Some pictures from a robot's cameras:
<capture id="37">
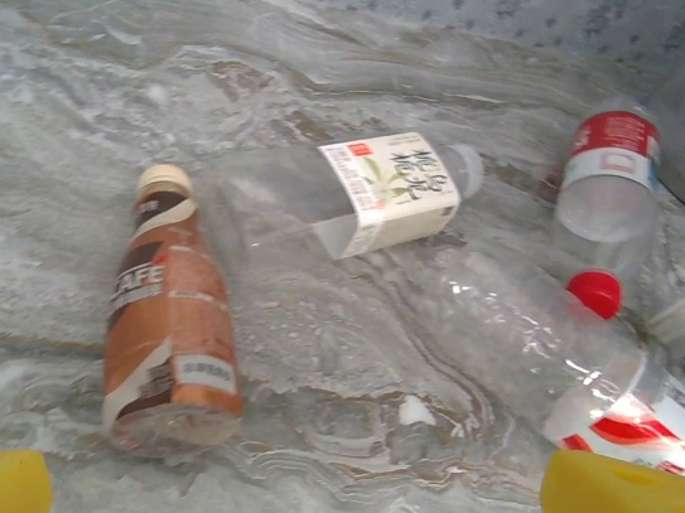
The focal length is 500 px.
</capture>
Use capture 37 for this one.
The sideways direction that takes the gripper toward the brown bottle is left.
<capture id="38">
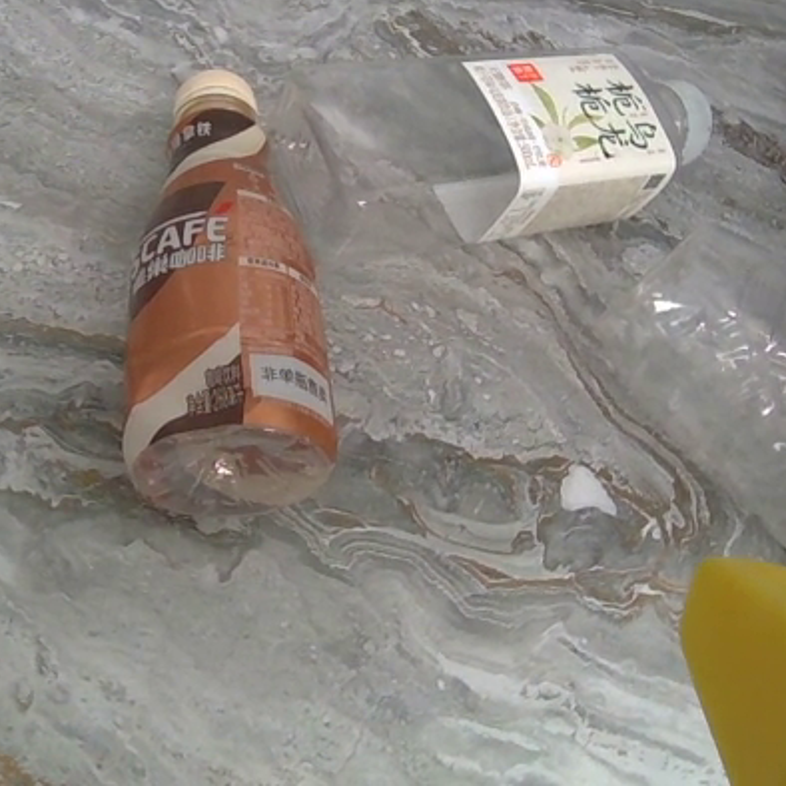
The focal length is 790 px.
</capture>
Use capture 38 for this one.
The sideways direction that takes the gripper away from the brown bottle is right.
